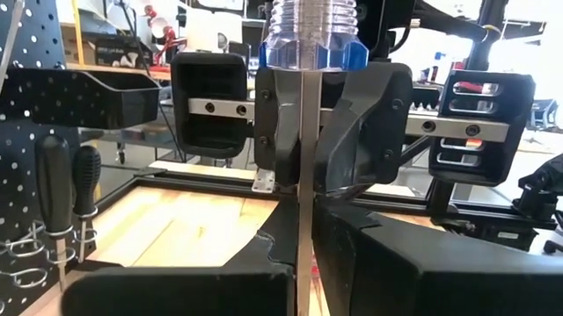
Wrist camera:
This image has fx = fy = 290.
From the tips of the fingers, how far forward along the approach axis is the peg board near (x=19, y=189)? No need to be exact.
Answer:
Approximately 7 inches.
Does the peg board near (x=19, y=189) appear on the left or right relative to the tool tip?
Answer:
Left.
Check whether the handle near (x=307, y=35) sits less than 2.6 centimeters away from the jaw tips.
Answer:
no
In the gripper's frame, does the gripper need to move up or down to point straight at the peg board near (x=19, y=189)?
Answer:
Down.
